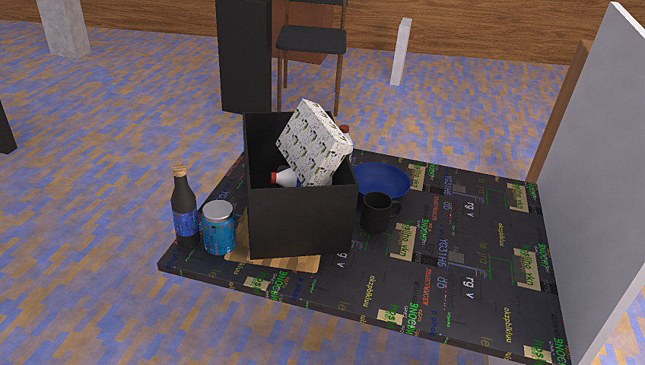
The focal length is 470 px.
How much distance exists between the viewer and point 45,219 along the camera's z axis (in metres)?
2.17

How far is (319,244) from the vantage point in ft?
3.97

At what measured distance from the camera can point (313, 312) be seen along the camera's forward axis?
1845mm

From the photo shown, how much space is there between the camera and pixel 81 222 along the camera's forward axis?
217.4cm

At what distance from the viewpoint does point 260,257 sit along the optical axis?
1202 millimetres

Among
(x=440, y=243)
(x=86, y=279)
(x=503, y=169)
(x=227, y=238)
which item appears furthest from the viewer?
(x=503, y=169)

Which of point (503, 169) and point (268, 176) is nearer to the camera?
point (268, 176)

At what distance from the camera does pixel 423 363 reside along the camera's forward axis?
169.5cm

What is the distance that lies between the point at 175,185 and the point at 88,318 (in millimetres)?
953

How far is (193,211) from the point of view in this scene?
3.838 feet

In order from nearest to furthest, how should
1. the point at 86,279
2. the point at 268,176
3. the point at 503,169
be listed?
the point at 268,176 → the point at 86,279 → the point at 503,169

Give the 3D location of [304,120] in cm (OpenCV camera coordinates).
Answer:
(-4.7, -16.2, 124.0)

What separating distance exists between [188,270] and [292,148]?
407mm

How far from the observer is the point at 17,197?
228.7 cm

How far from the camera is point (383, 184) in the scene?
59.15 inches

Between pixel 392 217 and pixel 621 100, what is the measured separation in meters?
0.62

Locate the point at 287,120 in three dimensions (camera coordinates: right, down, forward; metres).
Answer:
(-0.103, -0.184, 1.408)

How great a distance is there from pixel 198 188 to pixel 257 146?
1095 millimetres

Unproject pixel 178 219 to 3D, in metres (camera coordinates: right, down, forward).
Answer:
(-0.356, 0.091, 1.167)

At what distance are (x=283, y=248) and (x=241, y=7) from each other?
6.365 ft

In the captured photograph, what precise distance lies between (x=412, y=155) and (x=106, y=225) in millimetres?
1712

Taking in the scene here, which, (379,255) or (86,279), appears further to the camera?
(86,279)
